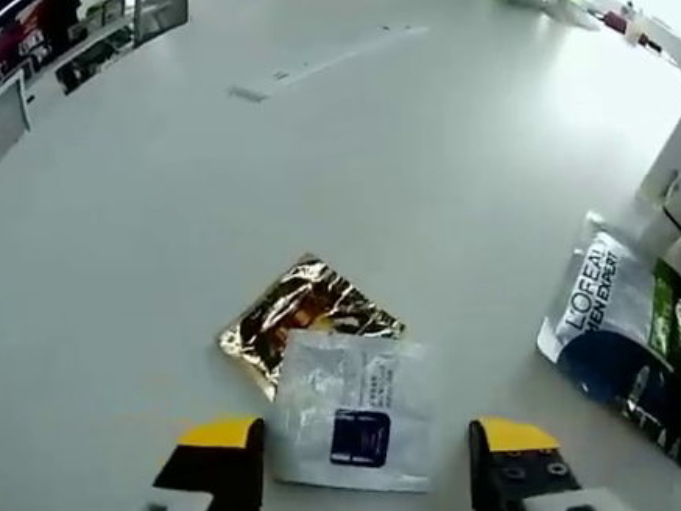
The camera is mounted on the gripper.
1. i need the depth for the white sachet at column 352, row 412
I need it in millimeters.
~119 mm
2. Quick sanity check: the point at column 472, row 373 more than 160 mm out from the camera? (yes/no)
no
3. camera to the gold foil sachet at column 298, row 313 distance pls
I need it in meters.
~0.145 m
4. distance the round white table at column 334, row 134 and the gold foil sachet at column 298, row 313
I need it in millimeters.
~135 mm
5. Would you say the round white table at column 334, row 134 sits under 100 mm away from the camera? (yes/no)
no
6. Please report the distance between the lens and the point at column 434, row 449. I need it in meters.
~0.108 m
